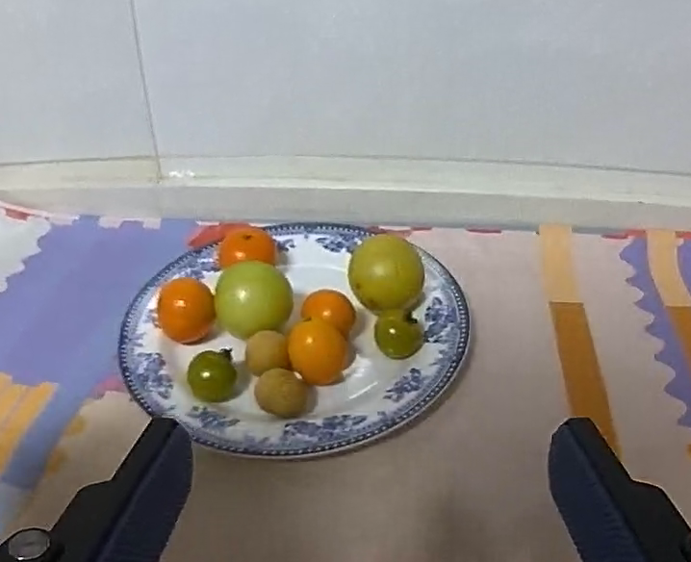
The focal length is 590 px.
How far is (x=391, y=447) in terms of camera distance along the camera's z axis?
296mm

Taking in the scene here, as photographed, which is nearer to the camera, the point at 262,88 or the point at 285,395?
the point at 285,395

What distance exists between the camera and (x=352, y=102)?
42.2 cm

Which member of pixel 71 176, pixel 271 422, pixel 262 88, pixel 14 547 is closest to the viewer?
pixel 14 547

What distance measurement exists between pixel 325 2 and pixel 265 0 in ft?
0.144

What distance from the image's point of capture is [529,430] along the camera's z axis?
0.298 m

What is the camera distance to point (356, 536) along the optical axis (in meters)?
0.254

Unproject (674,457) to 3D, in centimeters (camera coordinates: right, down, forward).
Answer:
(17.3, 9.5, 27.0)

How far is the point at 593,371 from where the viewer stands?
329 millimetres

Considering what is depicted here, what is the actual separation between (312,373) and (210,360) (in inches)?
2.24

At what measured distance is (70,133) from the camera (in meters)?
0.473

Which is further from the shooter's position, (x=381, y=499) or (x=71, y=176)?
(x=71, y=176)

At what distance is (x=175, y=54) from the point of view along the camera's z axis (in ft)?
1.370

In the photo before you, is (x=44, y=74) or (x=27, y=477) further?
(x=44, y=74)

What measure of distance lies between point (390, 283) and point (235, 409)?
0.119 meters

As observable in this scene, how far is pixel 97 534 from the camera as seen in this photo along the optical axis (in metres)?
0.076

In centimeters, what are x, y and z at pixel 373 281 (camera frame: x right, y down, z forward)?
(1.7, 0.0, 35.9)

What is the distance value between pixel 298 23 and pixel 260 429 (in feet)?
0.903

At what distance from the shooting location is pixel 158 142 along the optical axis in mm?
466

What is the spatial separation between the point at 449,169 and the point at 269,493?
275 mm

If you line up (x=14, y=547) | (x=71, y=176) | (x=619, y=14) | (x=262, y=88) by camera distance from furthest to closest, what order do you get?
(x=71, y=176) > (x=262, y=88) > (x=619, y=14) > (x=14, y=547)

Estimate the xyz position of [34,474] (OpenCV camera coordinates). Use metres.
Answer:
(-0.173, 0.108, 0.284)

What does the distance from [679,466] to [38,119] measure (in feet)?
1.805
